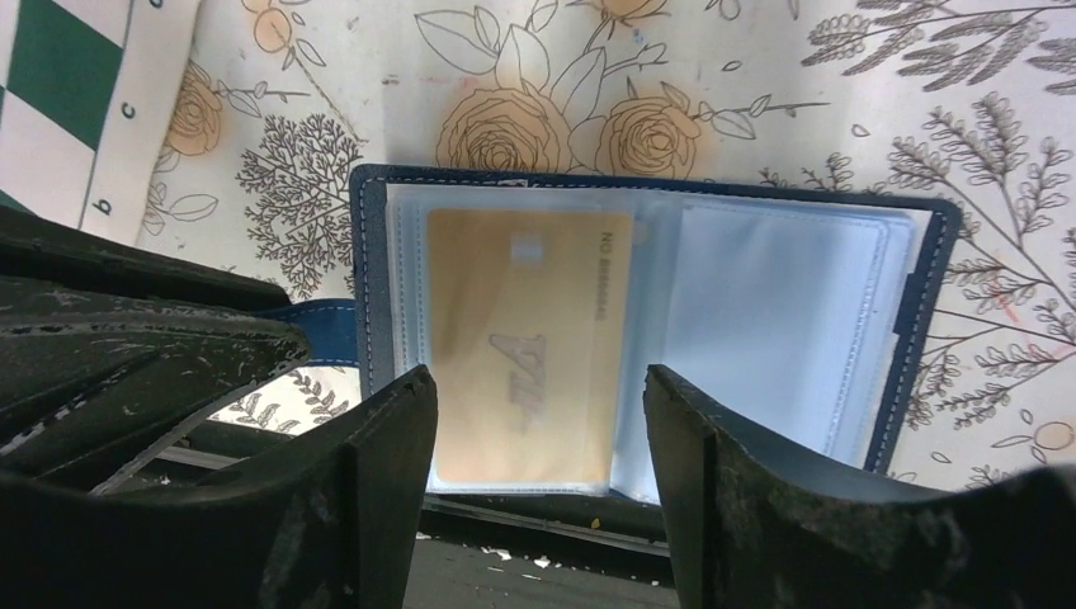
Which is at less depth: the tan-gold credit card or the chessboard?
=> The closer one is the tan-gold credit card.
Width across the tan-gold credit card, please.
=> roughly 0.054m
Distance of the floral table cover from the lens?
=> Its depth is about 0.133m.
